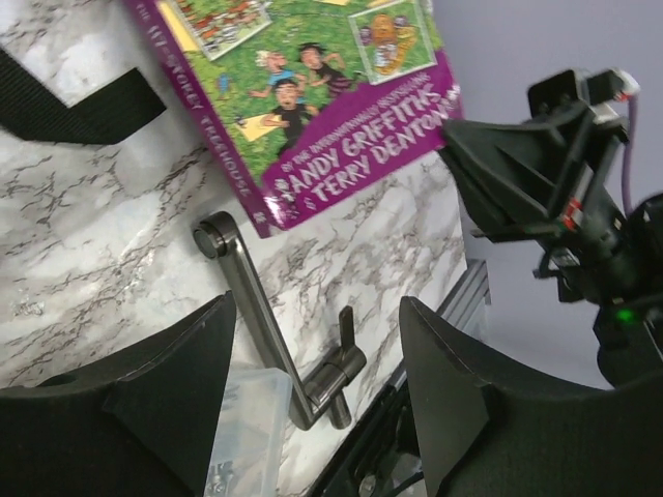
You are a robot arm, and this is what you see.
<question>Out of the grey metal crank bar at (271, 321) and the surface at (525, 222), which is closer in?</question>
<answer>surface at (525, 222)</answer>
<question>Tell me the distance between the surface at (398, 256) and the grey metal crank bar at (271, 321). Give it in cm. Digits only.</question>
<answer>21.5</answer>
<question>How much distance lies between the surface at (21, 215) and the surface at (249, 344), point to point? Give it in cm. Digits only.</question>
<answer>16.4</answer>
